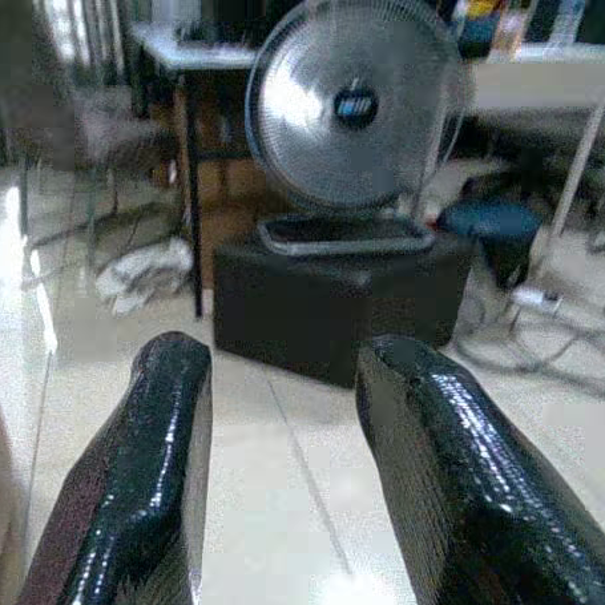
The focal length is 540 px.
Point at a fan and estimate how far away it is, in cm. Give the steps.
Position in the image: (358, 87)
Edge pixels: (246, 128), (458, 128)
Span in pixels = 458 - 246 = 212 px
Actual span ≈ 44.3 cm
Depth = focal length × actual span / span in pixels = 540 × 44.3 / 212 = 112.8 cm
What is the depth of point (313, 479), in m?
1.029
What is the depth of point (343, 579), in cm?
87.9
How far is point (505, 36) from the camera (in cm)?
130.2
